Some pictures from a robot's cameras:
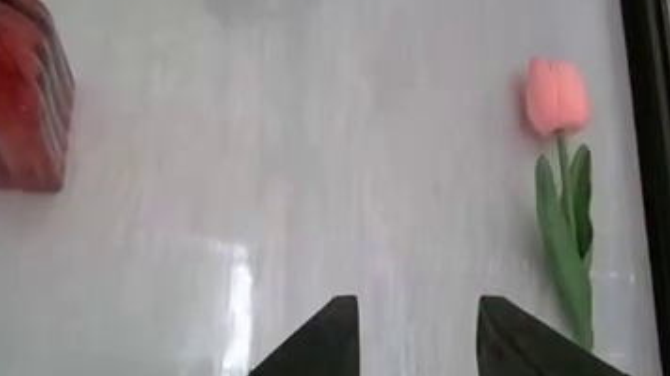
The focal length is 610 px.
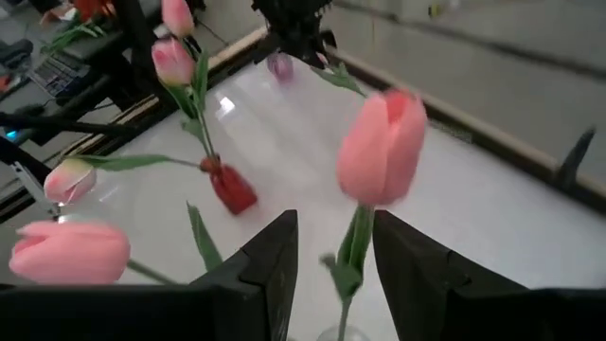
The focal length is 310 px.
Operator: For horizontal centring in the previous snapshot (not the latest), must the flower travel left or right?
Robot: Left.
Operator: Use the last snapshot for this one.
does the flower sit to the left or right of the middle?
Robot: Left.
